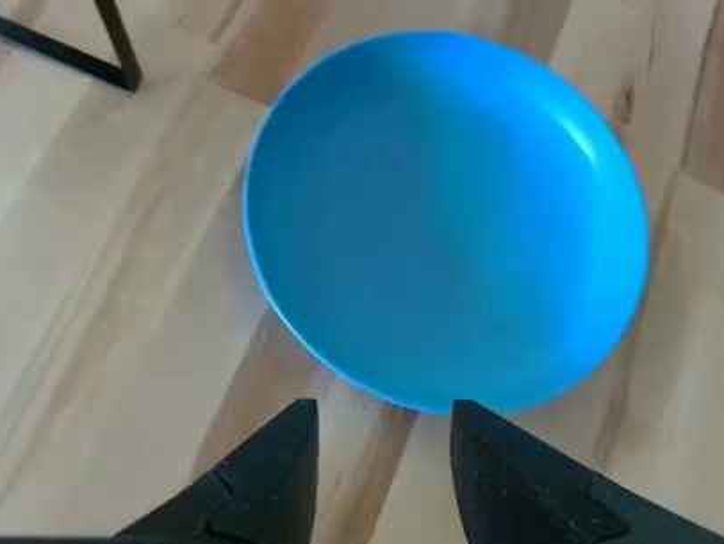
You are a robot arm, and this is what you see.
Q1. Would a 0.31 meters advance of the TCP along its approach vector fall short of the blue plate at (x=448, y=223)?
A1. no

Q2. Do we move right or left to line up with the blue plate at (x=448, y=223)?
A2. right

